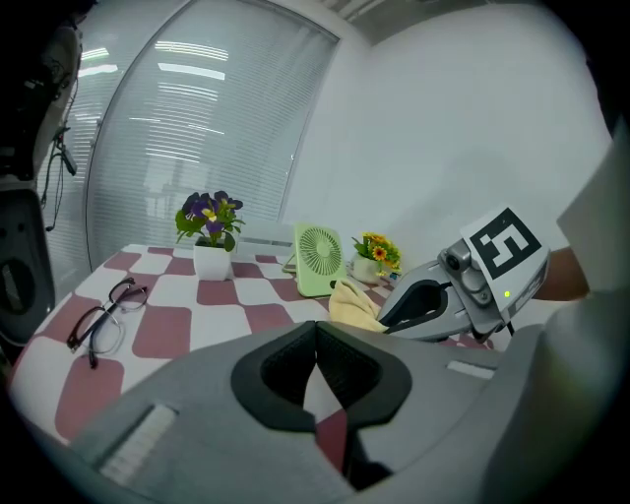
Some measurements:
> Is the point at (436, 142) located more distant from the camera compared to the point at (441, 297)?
yes
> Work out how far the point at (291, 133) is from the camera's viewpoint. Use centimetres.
68.4 cm
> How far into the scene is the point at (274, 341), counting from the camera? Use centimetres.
6.9 cm
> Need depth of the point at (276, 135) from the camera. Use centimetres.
64.9 cm
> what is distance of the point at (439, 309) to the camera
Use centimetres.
12.3 cm
